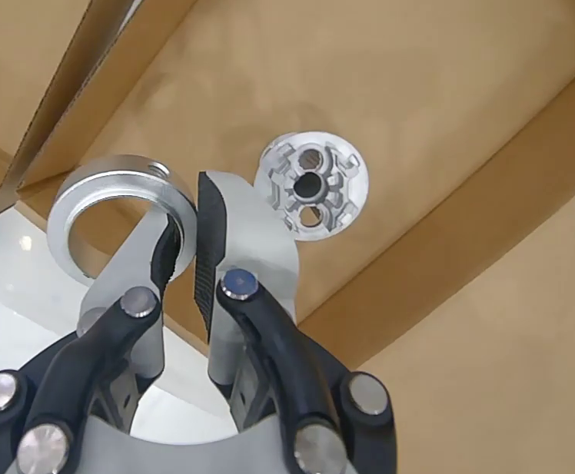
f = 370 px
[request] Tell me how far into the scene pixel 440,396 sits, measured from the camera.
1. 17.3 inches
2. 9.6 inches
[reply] 2.
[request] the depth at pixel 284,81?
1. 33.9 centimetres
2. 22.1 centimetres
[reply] 2.
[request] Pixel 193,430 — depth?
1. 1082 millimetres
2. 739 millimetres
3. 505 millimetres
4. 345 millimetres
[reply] 4.
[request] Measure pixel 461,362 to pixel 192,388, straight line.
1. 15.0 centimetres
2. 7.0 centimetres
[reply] 1.
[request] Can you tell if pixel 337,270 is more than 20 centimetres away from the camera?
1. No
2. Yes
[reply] 2.
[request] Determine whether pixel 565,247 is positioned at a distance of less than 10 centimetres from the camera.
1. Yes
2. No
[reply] 2.
